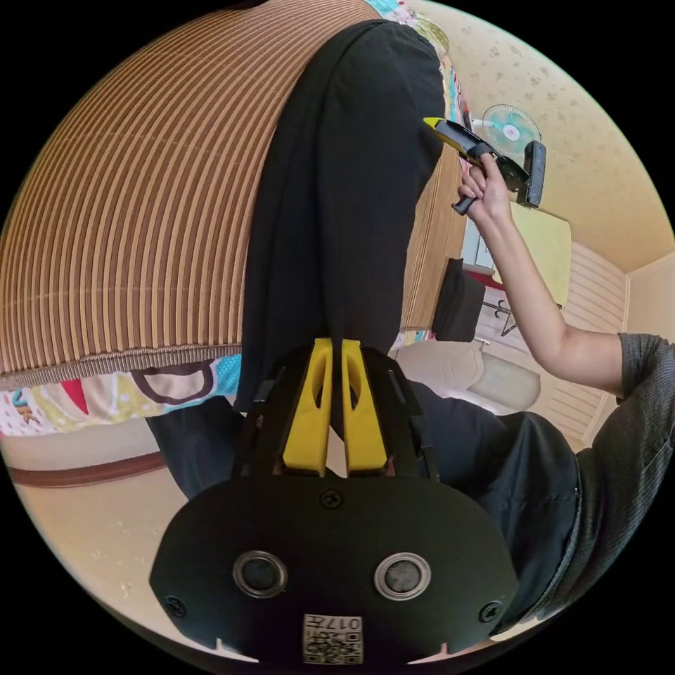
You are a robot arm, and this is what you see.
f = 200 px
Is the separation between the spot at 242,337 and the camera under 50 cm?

Yes

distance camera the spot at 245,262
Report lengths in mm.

192 mm

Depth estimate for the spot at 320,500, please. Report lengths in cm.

4.5 cm

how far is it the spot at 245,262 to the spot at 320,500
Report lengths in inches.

8.8 in

